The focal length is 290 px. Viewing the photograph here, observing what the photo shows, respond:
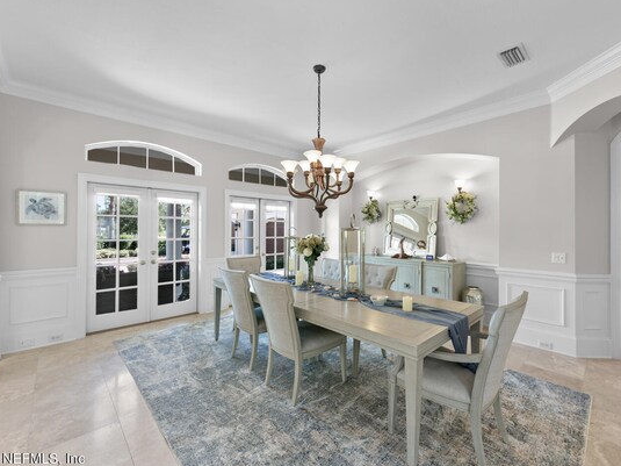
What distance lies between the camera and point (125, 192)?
4.11 metres

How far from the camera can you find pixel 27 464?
180 centimetres

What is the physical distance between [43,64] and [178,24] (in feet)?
5.45

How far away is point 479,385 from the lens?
5.15ft

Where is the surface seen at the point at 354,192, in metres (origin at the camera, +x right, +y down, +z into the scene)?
(0.91, -0.82, 5.90)

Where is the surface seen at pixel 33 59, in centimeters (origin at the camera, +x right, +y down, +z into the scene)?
(-256, -160, 286)

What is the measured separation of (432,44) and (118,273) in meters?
4.49

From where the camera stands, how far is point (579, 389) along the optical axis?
2.39 metres

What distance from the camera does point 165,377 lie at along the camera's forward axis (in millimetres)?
2761

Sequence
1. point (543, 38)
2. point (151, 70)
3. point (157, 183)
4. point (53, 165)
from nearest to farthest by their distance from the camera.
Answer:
point (543, 38) < point (151, 70) < point (53, 165) < point (157, 183)

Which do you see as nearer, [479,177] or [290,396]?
[290,396]

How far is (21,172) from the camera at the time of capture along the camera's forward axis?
11.0 ft

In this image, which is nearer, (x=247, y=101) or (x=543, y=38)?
(x=543, y=38)

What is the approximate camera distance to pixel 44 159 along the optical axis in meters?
3.49

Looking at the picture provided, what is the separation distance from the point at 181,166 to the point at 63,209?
1.54 metres

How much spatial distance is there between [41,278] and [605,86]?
606cm

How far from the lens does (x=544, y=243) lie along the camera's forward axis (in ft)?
10.4

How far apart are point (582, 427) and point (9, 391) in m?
4.41

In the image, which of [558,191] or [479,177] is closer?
[558,191]

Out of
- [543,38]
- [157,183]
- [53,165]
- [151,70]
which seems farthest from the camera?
[157,183]

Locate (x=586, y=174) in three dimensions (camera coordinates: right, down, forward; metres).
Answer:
(2.94, -0.62, 2.96)

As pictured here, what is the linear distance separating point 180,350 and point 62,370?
3.31ft

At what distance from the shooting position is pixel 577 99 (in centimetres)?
277
